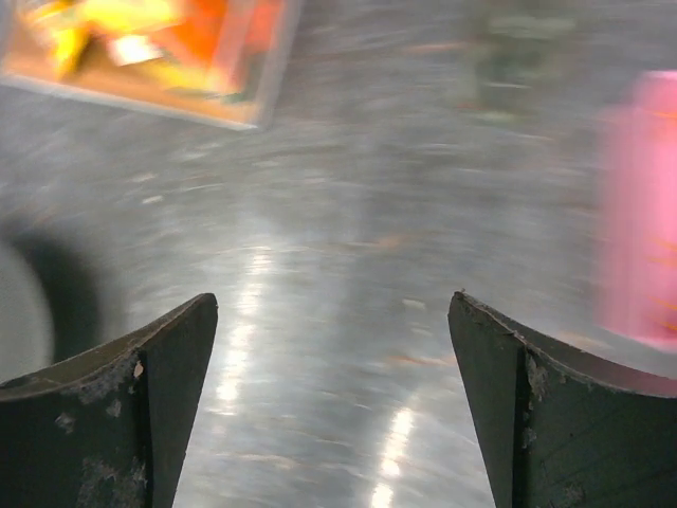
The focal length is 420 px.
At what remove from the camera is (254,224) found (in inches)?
14.92

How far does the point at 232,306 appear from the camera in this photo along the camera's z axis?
0.382 m

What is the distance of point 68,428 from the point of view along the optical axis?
68 millimetres

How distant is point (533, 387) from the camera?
8.8 centimetres

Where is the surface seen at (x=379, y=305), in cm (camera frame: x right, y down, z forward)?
(3.6, 4.3, 35.5)

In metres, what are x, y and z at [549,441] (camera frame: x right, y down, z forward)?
(0.042, 0.037, 0.082)

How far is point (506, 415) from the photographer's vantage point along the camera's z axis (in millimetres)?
102

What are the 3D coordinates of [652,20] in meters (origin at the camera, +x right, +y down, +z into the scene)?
(0.245, -0.182, 0.319)

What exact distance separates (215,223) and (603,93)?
34.6 cm

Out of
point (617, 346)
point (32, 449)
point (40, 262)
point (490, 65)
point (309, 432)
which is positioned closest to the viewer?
point (32, 449)

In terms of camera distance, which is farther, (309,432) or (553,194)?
(309,432)

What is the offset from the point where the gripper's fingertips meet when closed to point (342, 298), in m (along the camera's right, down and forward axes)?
(0.007, 0.020, 0.212)

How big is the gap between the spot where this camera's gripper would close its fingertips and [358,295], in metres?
0.211

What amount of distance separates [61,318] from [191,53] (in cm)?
29.2

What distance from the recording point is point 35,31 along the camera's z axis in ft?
1.371

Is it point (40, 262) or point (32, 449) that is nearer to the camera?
point (32, 449)

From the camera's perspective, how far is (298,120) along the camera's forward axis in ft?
1.224

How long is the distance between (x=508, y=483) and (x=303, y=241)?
28.6 cm

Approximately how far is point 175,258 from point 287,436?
195 millimetres

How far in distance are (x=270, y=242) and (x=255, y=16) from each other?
208 mm

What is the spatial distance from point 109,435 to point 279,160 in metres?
0.320

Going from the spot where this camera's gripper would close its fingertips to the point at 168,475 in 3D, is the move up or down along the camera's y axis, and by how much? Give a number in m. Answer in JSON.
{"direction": "down", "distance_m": 0.040}

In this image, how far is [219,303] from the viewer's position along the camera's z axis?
38.4cm

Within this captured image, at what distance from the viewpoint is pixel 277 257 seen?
0.374 m

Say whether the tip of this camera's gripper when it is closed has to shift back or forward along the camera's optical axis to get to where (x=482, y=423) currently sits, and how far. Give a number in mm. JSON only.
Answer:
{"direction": "back", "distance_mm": 30}

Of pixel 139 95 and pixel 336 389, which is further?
pixel 139 95

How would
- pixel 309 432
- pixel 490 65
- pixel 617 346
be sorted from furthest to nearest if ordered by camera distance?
pixel 309 432, pixel 490 65, pixel 617 346
